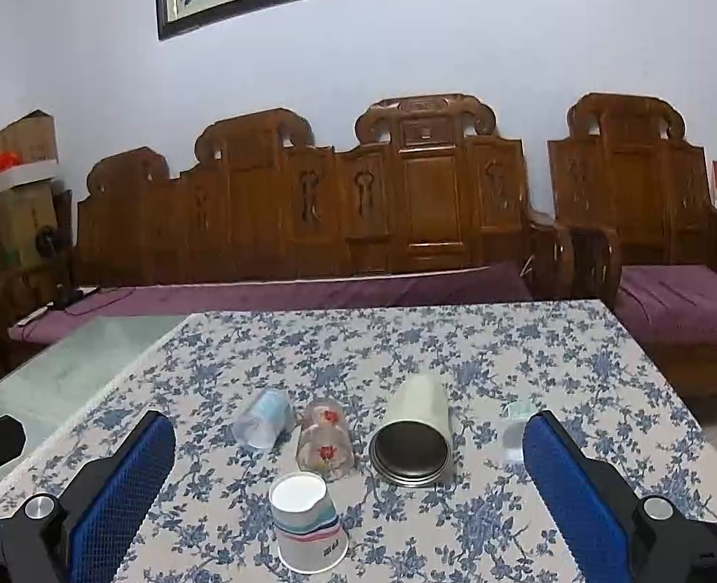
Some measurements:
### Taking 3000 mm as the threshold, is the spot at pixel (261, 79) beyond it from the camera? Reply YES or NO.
NO

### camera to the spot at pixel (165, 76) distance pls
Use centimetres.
166.4 cm

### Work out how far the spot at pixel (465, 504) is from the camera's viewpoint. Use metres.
0.412 m

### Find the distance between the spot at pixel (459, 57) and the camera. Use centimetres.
142.8 cm

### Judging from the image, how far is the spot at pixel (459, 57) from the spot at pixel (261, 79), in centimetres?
79.6 cm

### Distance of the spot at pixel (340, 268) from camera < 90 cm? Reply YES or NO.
NO

